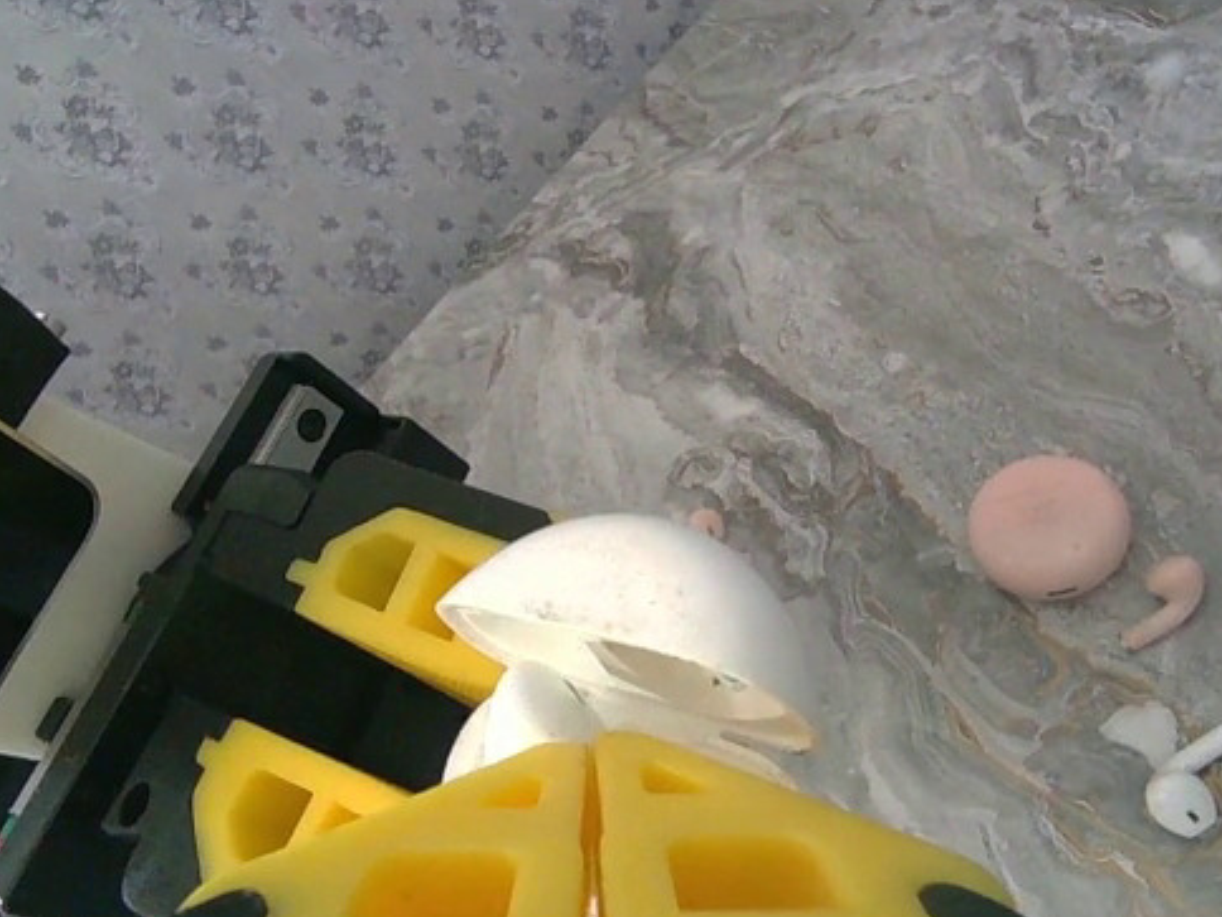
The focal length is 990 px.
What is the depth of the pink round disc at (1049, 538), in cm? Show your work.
Physical size ≈ 4.8 cm
Endpoints: (1049, 455), (1049, 599)
Size in the image = 599 − 455 = 144 px
Depth = focal length × physical size ÷ size in the image = 990 × 4.8 ÷ 144 = 33.0 cm
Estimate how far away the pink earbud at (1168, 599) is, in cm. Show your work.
Physical size ≈ 3.0 cm
Endpoints: (1144, 648), (1190, 557)
Size in the image = √((1190 − 1144)² + (648 − 557)²) = 102 px
Depth = focal length × physical size ÷ size in the image = 990 × 3.0 ÷ 102 = 29.1 cm
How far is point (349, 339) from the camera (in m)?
0.739
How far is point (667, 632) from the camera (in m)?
0.091
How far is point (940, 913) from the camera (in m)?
0.060
